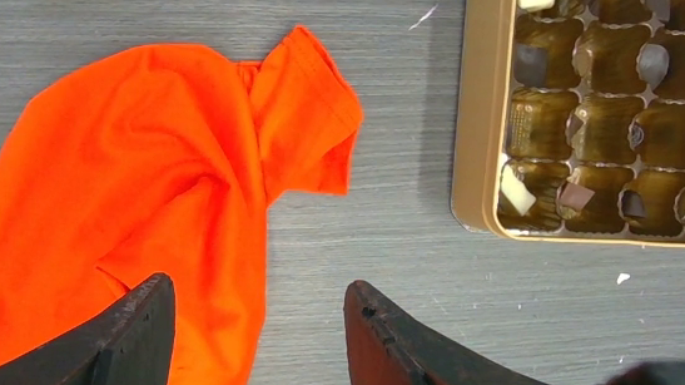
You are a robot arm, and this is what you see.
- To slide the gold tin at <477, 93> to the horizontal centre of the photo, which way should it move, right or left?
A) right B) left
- B)
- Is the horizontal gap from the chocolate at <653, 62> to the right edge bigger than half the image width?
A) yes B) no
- B)
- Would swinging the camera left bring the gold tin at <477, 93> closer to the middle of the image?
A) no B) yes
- A)
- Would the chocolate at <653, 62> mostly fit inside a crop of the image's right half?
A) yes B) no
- A)
